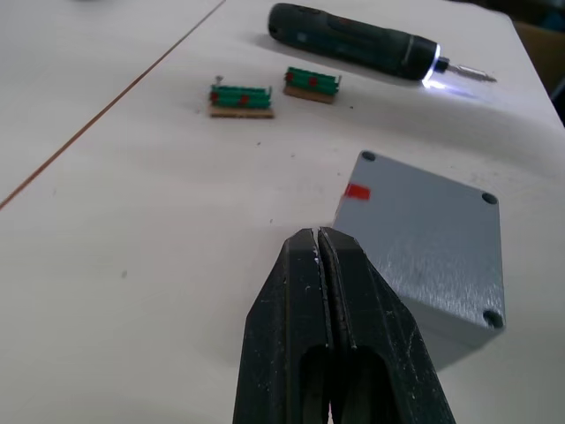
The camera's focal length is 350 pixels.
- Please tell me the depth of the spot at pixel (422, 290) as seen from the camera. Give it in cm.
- 12.5 centimeters
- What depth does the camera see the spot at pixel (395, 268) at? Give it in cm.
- 13.0 centimeters
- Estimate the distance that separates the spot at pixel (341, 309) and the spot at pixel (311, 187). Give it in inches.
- 6.5 inches
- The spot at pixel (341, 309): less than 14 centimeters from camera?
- yes
